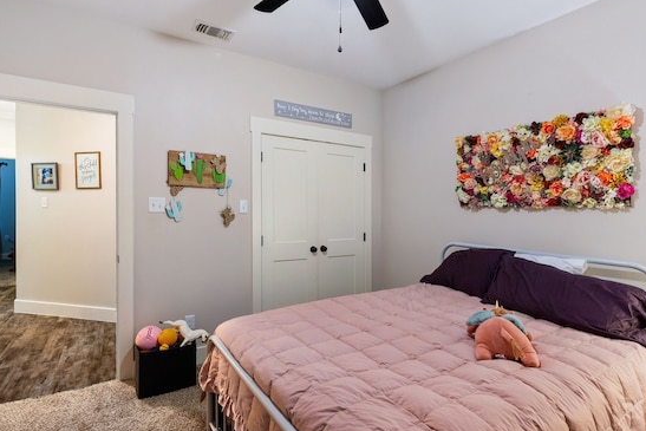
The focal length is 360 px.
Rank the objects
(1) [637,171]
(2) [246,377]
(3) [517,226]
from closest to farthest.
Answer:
(2) [246,377] → (1) [637,171] → (3) [517,226]

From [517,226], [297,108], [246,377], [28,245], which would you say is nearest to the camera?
[246,377]

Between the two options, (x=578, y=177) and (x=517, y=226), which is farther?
(x=517, y=226)

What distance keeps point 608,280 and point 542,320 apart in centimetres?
47

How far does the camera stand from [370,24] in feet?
6.60

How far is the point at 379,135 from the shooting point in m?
3.98

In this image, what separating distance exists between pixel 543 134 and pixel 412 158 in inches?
51.4

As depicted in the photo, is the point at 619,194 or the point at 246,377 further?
the point at 619,194

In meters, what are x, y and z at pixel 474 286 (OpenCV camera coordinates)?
(1.10, 0.51, 2.58)

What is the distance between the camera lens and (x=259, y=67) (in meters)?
3.21

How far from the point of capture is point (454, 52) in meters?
2.99

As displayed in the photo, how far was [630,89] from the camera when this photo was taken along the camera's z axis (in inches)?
82.4

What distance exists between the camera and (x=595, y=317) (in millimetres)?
1849

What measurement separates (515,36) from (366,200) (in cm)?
202

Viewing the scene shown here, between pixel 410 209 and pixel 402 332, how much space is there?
1.95m

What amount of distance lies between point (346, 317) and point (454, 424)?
41.7 inches

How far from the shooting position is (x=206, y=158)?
297 centimetres

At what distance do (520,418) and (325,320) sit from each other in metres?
1.09

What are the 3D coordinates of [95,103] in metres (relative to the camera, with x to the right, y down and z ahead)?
(-1.59, -0.79, 2.54)

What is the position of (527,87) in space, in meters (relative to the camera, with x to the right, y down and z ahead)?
(1.55, -0.97, 2.62)

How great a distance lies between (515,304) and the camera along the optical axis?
221 cm

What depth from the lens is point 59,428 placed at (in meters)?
2.17

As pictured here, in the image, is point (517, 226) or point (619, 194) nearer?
point (619, 194)
